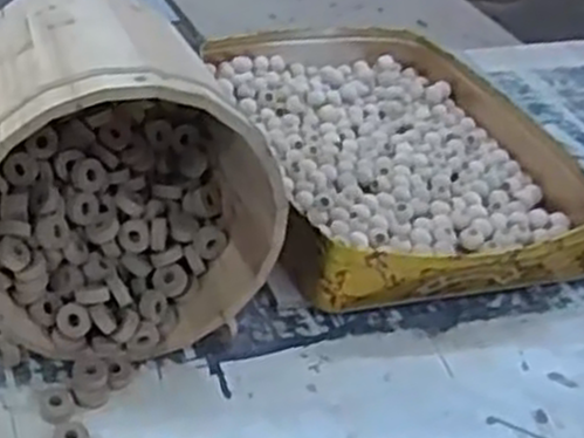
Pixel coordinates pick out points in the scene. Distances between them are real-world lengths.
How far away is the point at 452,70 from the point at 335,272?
360 mm

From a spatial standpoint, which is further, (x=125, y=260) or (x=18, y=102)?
(x=125, y=260)

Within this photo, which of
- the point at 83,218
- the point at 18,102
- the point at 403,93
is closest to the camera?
the point at 18,102

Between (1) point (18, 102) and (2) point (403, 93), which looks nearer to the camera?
(1) point (18, 102)

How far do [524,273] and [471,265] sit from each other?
0.076m

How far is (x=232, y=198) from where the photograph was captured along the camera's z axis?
71.8 cm

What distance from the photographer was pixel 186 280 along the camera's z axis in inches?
27.68

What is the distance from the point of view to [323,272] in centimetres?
73.9

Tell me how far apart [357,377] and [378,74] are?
1.347 ft

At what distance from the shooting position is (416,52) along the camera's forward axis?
1.026 m

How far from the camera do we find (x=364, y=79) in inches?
39.73

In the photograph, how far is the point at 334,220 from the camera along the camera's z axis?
819 mm

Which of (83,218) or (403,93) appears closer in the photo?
(83,218)

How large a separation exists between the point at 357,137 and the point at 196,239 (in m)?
0.274

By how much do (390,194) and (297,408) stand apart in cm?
24.8

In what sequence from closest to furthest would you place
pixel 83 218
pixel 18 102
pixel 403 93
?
1. pixel 18 102
2. pixel 83 218
3. pixel 403 93

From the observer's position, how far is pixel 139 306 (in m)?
0.679

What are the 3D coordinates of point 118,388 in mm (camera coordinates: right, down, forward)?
(-126, 123, 659)

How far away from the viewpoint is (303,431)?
670 millimetres

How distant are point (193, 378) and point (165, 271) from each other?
0.270 ft

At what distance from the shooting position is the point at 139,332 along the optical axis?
67.1 centimetres

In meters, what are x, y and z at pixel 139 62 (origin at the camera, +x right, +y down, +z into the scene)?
(-0.098, -0.100, 0.579)

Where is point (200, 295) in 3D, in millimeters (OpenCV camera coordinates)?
(-71, 58, 702)
